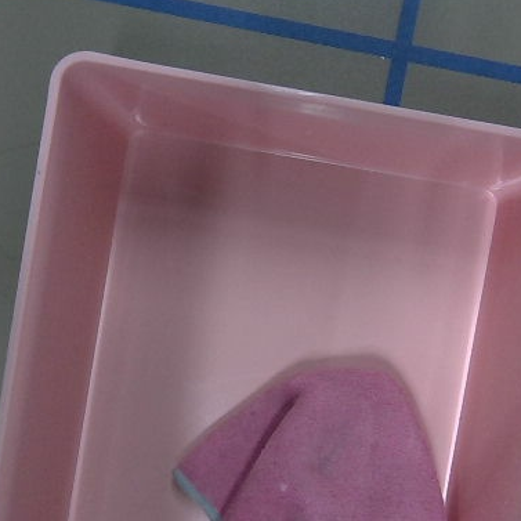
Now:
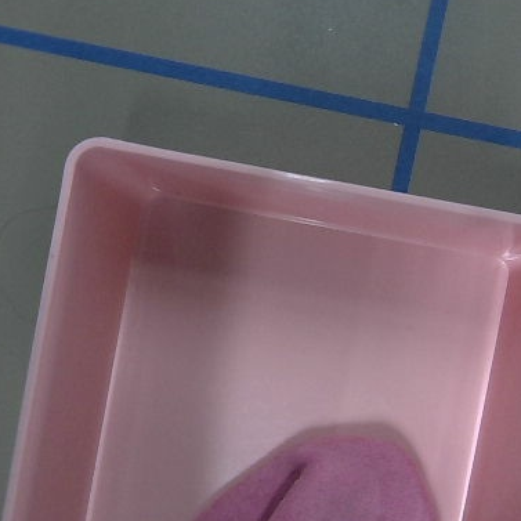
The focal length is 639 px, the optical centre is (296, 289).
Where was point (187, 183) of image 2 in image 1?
[175, 108]
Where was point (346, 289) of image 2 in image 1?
[335, 222]
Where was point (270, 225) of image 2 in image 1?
[258, 159]
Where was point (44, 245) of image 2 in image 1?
[31, 181]
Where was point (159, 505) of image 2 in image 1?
[152, 440]
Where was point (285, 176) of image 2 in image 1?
[276, 90]
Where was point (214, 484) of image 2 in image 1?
[207, 419]
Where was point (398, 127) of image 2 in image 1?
[386, 61]
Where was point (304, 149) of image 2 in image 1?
[292, 82]
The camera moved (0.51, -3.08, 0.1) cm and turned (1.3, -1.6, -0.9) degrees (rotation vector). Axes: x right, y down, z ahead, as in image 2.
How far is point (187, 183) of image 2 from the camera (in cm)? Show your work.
Match in image 1: (175, 108)
Lens distortion: small
With the camera's turn undone = (175, 108) rotated by (-1.3, 1.6, 0.9) degrees = (197, 123)
Parallax in y = 123 - 183 = -60 px
Pixels from centre = 123 - 289 = -166 px
Depth = (focal length * move down - pixels from centre * move ahead) / parallax = (639 * (-3.08) - (-166) * 0.1) / (-60) = (-1968.12 - (-16.6)) / (-60) = -1951.52 / (-60) = 32.5 cm
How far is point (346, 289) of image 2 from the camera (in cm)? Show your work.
Match in image 1: (335, 222)
Lens distortion: small
With the camera's turn undone = (335, 222) rotated by (-1.3, 1.6, 0.9) degrees = (354, 237)
Parallax in y = 237 - 289 = -52 px
Pixels from centre = 237 - 289 = -52 px
Depth = (focal length * move down - pixels from centre * move ahead) / parallax = (639 * (-3.08) - (-52) * 0.1) / (-52) = (-1968.12 - (-5.2)) / (-52) = -1962.92 / (-52) = 37.7 cm
